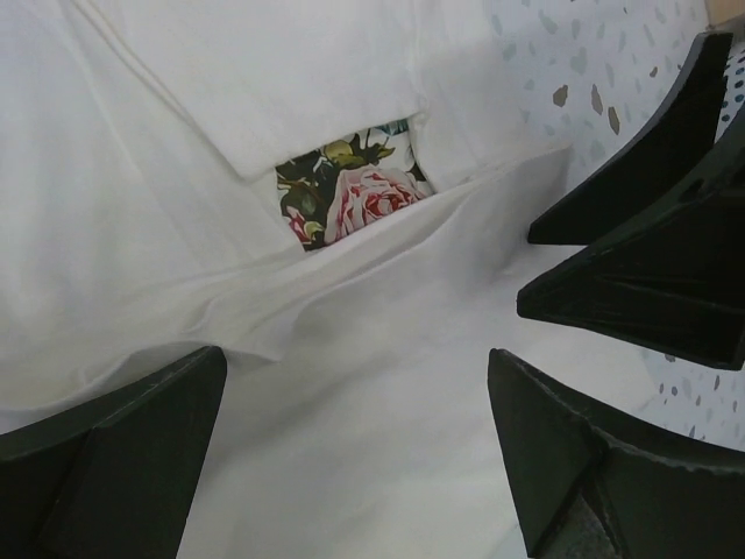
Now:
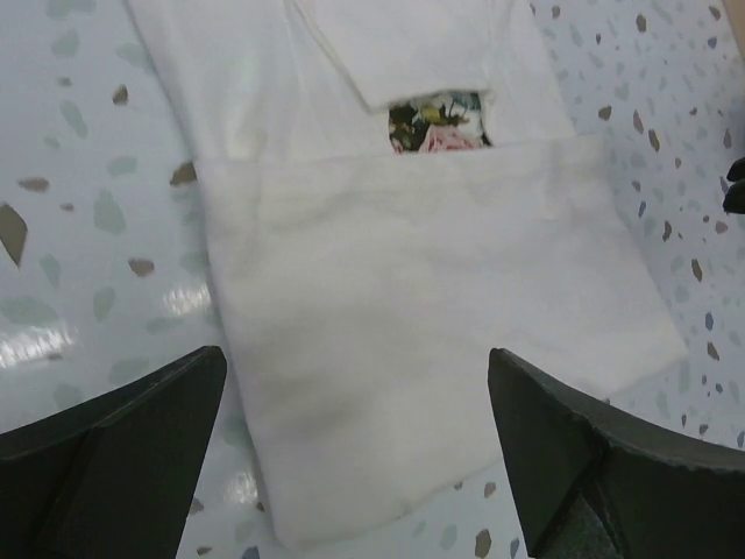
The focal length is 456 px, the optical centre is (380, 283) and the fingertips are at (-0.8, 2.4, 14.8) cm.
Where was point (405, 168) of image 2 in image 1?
[315, 279]
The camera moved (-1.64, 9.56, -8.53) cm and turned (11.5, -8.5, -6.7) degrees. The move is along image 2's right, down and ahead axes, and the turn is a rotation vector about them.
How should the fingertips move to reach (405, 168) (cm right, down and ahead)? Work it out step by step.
Same point in image 1: (315, 279)
Lens distortion: small
Without the rotation = (315, 279) rotated by (-11.5, 8.5, 6.7) degrees = (378, 367)
Disparity in y = 367 - 168 = 199 px
Pixels from centre = 367 - 283 = 84 px
Depth = (focal length * move down - pixels from centre * move ahead) / disparity = (456 * 9.56 - 84 * (-8.53)) / 199 = (4359.36 - (-716.52)) / 199 = 5075.88 / 199 = 25.5 cm
Right of the camera = (x - centre x) * depth / focal length = (405 - 380) * 25.5 / 456 = 1.4 cm
Down from the camera = (y - centre y) * depth / focal length = (168 - 283) * 25.5 / 456 = -6.4 cm
Offset = (right, down, depth) - fingertips = (1.4, -6.4, 25.5) - (-0.8, 2.4, 14.8) = (2.2, -8.8, 10.7) cm
Would the fingertips close on that exact spot? no
